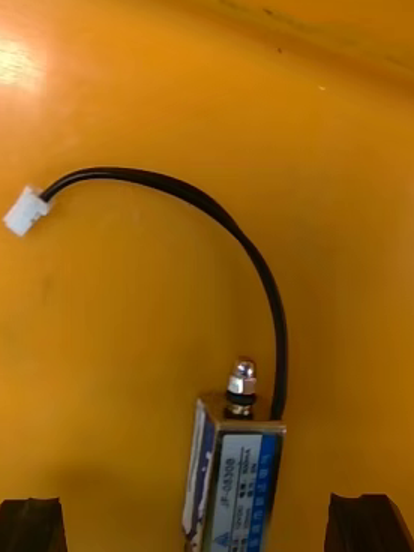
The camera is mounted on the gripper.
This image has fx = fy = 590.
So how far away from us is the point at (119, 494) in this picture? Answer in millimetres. approx. 123 millimetres
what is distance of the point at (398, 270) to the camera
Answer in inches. approx. 5.0 inches
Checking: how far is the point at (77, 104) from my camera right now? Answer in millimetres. approx. 106 millimetres
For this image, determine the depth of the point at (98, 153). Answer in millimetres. approx. 109 millimetres
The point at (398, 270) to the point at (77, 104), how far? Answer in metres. approx. 0.074 metres
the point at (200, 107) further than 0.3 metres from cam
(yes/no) no
